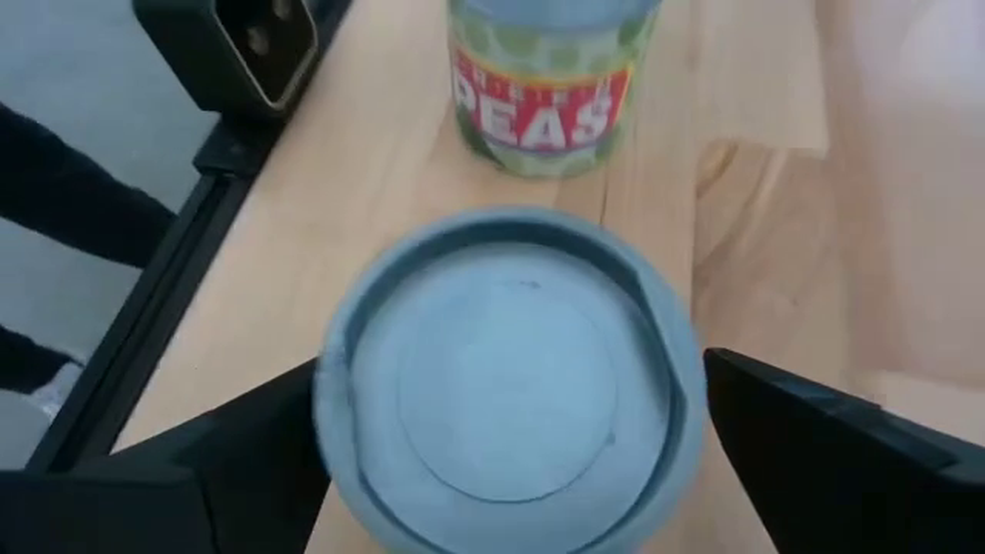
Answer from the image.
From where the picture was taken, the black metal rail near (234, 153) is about 17.5 centimetres away.
